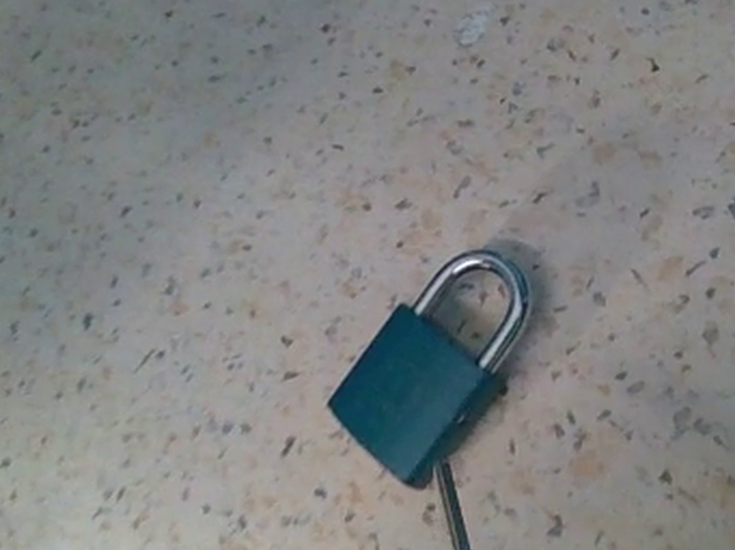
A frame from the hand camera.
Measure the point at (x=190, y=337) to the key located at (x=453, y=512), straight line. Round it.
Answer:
3 inches
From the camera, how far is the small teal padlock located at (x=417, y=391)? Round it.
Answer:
6 inches
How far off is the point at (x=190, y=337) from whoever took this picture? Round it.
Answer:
8 inches
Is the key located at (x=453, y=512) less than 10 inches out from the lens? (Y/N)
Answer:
Y
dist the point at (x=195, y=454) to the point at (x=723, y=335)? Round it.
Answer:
4 inches
